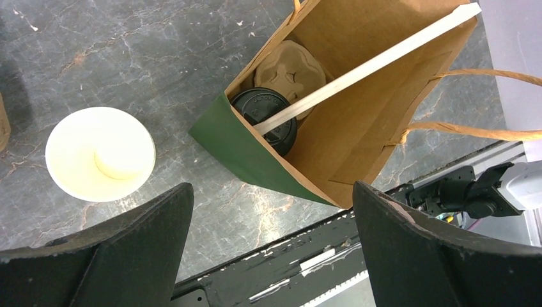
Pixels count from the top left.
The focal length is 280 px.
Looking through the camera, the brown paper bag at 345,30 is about 36 cm away.
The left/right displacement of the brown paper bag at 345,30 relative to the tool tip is 9 cm right.
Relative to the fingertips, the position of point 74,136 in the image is higher.
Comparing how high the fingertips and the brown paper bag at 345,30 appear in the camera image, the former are lower.
